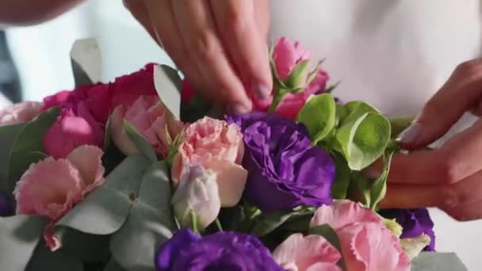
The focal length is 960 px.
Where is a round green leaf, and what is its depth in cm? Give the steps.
Pixel: (318, 116)
Endpoints: (313, 143), (323, 94)
Span in pixels = sqrt((323 - 313)**2 + (143 - 94)**2) = 50 px
Actual span ~ 2.8 cm
Depth = focal length * actual span / span in pixels = 960 * 2.8 / 50 = 53.8 cm
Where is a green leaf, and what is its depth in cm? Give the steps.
Pixel: (108, 200)
Endpoints: (55, 234), (147, 162)
Span in pixels = sqrt((147 - 55)**2 + (234 - 162)**2) = 117 px
Actual span ~ 6.0 cm
Depth = focal length * actual span / span in pixels = 960 * 6.0 / 117 = 49.2 cm
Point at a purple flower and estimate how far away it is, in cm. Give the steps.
Pixel: (283, 163)
Endpoints: (242, 115), (318, 205)
Span in pixels = sqrt((318 - 242)**2 + (205 - 115)**2) = 118 px
Actual span ~ 6.2 cm
Depth = focal length * actual span / span in pixels = 960 * 6.2 / 118 = 50.4 cm
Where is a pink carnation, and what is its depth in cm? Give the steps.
Pixel: (59, 186)
Endpoints: (24, 214), (100, 149)
Span in pixels = sqrt((100 - 24)**2 + (214 - 149)**2) = 100 px
Actual span ~ 5.3 cm
Depth = focal length * actual span / span in pixels = 960 * 5.3 / 100 = 50.9 cm
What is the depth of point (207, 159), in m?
0.501
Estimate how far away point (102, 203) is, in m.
0.495
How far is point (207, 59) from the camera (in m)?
0.551
